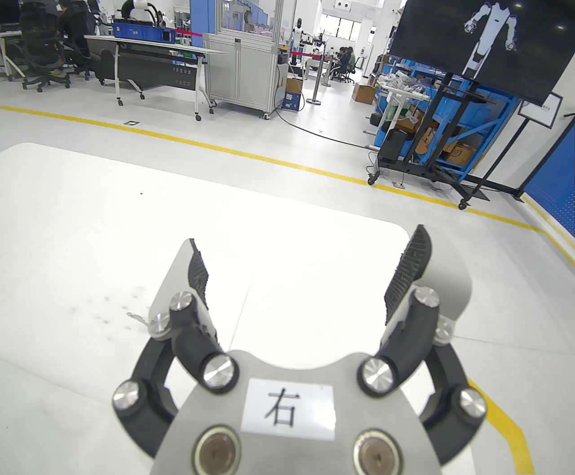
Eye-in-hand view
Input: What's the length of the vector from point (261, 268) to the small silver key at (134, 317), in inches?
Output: 7.2 in
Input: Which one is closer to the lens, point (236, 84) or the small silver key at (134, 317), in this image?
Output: The small silver key at (134, 317)
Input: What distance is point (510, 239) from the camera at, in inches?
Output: 74.0 in
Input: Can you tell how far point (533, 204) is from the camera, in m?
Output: 2.492 m
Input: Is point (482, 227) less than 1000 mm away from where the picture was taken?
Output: No
